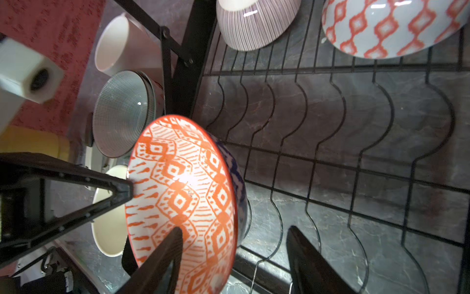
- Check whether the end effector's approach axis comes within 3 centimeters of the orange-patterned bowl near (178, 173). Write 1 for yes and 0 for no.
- 0
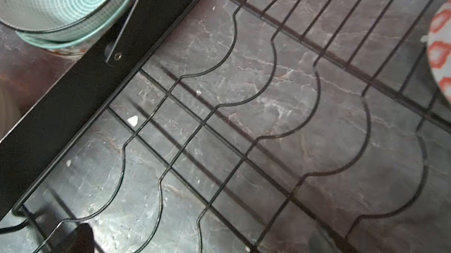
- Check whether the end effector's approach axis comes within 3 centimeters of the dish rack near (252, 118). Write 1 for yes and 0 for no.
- 0
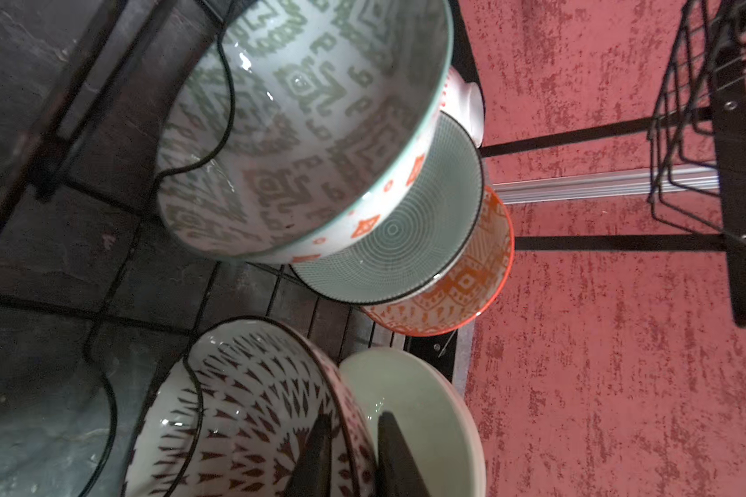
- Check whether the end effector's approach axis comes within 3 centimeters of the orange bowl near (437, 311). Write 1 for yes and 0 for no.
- 0
